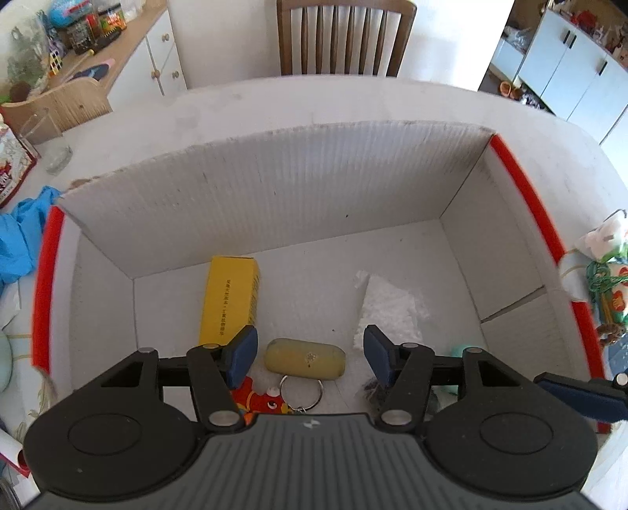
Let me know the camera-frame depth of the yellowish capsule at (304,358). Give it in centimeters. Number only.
17.8
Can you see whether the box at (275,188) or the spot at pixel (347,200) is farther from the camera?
spot at pixel (347,200)
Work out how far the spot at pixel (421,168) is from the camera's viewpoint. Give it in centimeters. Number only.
18.0
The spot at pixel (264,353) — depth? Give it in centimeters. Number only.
18.4
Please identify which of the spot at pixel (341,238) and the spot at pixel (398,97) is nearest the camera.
spot at pixel (341,238)
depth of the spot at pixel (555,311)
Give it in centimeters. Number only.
12.9
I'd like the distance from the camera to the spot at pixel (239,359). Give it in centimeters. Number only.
10.3
